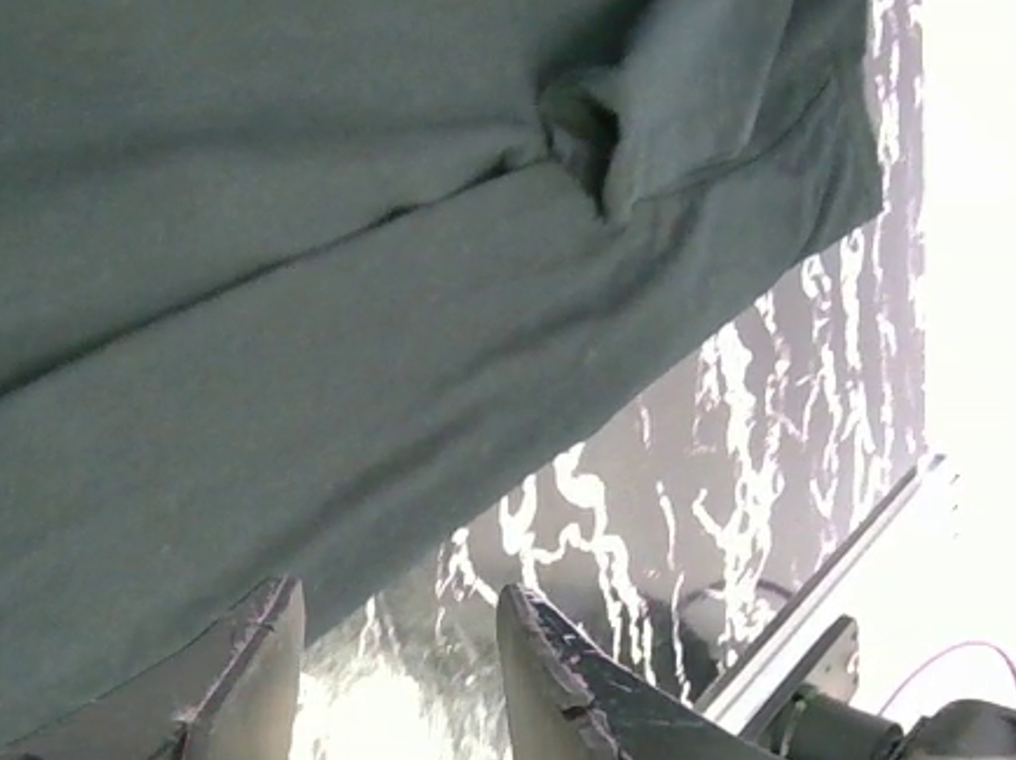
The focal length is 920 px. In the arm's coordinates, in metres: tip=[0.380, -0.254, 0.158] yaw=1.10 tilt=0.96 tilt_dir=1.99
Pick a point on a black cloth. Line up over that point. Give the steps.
Black cloth: at (129, 267)
Spot straight below the gripper: (58, 484)
Gap right in the image ≈ 0.022 m
Gap up in the image ≈ 0.060 m
Image right, in the arm's axes = (cos(yaw), sin(yaw)) = (cos(1.10), sin(1.10)) = (0.454, 0.891)
Image up, in the arm's axes = (-sin(yaw), cos(yaw)) = (-0.891, 0.454)
Move = gap right · image right + gap up · image up = 0.022 · (0.454, 0.891) + 0.060 · (-0.891, 0.454) = (-0.043, 0.047) m
Target = tip + move = (0.380, -0.254) + (-0.043, 0.047) = (0.337, -0.207) m
Length of the move = √((-0.043)² + 0.047²) = 0.064 m
Lined up to begin with (within 0.02 m)? 0.064 ≥ 0.02, so no
